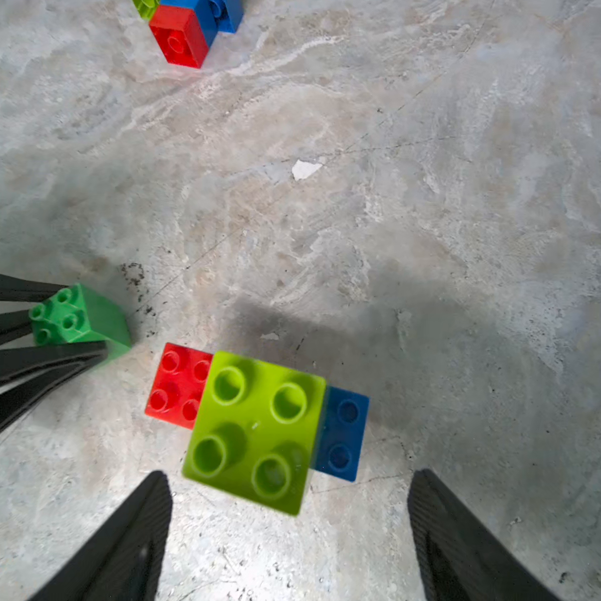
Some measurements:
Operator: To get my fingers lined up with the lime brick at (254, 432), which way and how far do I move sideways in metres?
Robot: 0.008 m to the left
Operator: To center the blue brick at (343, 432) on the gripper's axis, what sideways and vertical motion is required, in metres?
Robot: 0.024 m to the right; 0.021 m down
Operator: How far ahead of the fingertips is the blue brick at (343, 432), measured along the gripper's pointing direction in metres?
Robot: Around 0.039 m
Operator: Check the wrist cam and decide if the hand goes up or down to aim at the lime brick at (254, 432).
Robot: Up
